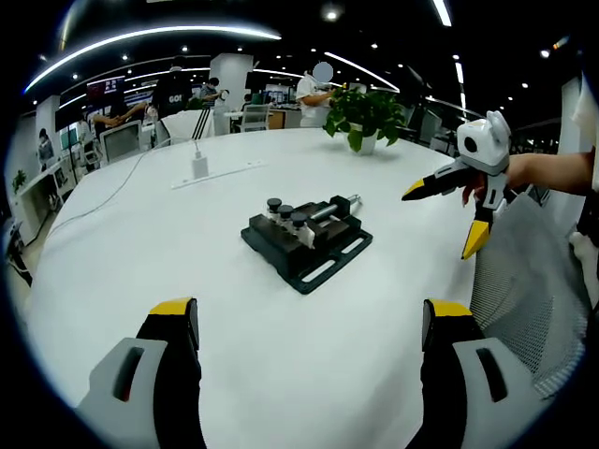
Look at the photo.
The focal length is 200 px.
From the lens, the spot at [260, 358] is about 13.6 cm away.
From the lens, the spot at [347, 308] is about 19.1 cm away.
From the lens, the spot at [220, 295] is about 18.8 cm away.
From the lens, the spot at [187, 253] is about 23.2 cm away.
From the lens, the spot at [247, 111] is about 282.7 cm away.
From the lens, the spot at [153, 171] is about 48.2 cm away.
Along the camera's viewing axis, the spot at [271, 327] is 16.5 cm out.
